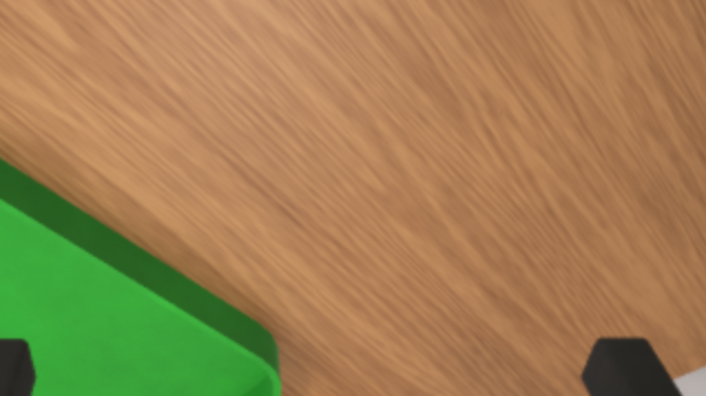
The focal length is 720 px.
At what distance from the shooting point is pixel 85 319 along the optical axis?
0.253 metres

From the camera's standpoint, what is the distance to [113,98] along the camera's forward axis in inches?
7.99

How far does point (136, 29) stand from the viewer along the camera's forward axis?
7.53 inches

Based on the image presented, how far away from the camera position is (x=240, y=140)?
0.219 meters

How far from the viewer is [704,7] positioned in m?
0.215

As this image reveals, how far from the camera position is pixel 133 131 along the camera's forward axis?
21.1 centimetres
